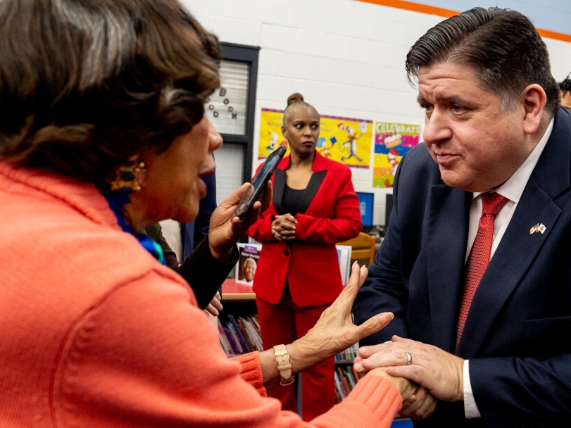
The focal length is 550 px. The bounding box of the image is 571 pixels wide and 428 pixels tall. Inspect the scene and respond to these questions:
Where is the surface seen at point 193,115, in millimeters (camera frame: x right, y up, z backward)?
(-139, 148, -829)

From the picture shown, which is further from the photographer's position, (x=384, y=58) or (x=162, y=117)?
(x=384, y=58)

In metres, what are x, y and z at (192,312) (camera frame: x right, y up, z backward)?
(-0.12, -0.13, -0.72)

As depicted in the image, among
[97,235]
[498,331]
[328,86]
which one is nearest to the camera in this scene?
[97,235]

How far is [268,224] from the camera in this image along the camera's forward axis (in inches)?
121

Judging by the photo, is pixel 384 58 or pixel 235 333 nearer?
pixel 235 333

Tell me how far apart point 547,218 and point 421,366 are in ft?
1.44

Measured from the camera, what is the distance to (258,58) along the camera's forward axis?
436 centimetres

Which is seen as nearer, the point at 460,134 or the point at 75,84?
the point at 75,84

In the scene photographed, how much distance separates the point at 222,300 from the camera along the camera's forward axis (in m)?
3.43

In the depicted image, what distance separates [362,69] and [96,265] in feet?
14.1

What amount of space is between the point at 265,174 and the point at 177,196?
2.64 feet

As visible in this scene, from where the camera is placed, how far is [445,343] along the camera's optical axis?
4.53 ft

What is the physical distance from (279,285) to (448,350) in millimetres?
1749

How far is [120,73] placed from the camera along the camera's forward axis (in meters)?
0.73

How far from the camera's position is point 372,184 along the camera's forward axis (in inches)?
189

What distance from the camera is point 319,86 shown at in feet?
14.9

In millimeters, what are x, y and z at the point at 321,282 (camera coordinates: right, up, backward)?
(200, -383, -3074)

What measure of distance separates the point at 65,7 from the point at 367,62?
13.8 feet

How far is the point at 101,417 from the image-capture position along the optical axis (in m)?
0.69

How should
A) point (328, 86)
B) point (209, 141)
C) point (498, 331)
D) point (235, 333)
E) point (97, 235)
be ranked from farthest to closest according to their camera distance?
point (328, 86) > point (235, 333) > point (498, 331) > point (209, 141) > point (97, 235)

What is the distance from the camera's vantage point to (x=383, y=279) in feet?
5.29

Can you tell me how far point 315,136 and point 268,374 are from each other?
2088mm
